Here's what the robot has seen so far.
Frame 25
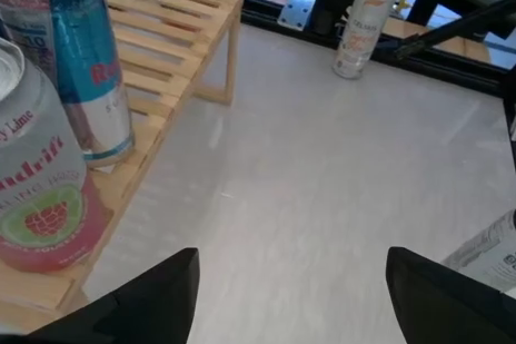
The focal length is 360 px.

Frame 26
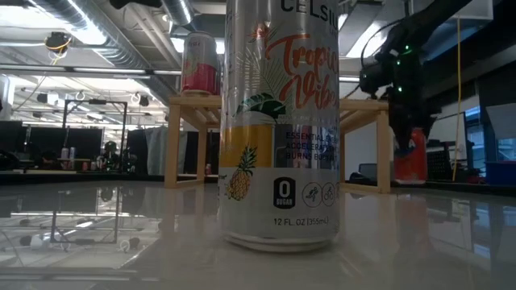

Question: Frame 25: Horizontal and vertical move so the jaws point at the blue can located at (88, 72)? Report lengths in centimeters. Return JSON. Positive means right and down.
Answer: {"right_cm": -10.3, "down_cm": -5.4}

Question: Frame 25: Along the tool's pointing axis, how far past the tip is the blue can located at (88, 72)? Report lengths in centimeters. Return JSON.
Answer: {"answer_cm": 11.1}

